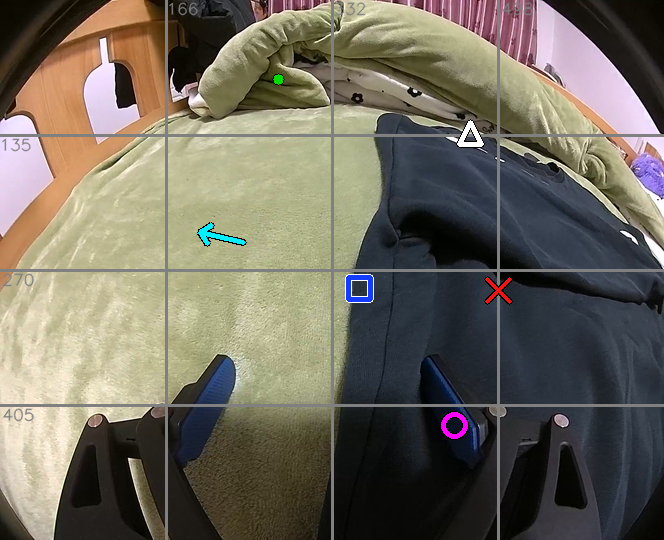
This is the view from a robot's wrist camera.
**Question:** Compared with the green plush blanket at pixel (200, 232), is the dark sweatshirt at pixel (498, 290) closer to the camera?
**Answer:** Yes.

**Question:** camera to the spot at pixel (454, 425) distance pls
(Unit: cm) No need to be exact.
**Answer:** 7 cm from the camera.

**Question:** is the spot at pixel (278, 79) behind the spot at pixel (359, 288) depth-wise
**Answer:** Yes.

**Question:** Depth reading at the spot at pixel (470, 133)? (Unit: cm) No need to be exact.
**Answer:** Looks like 35 cm.

